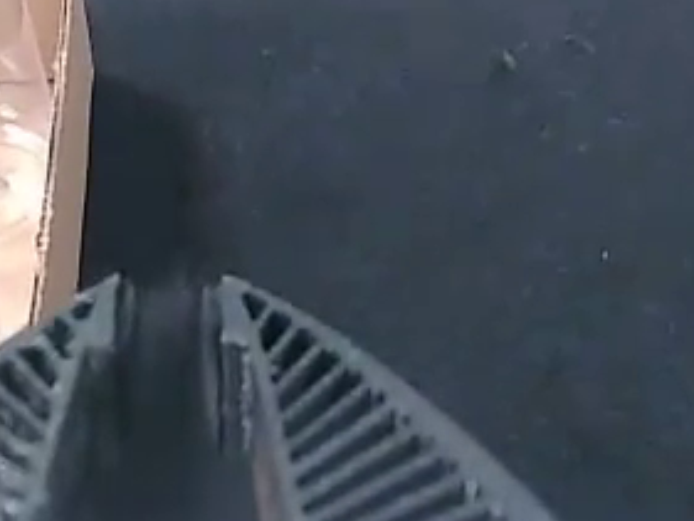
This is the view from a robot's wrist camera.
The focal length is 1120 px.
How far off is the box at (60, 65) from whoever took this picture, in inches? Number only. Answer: 9.2
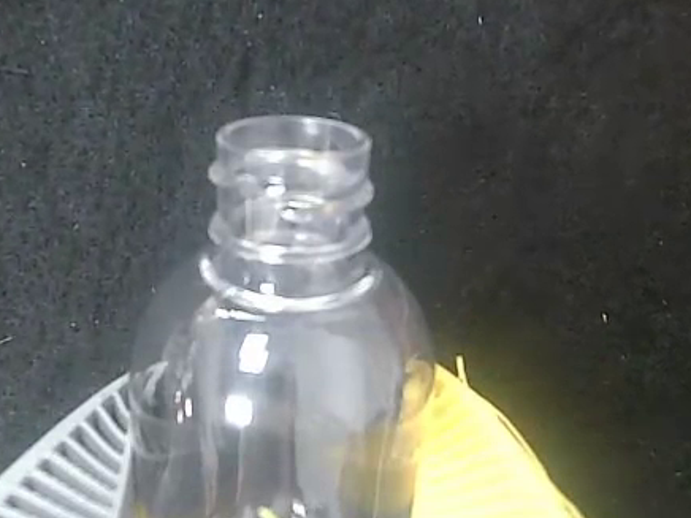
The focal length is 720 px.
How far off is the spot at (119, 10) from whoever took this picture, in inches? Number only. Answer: 6.5
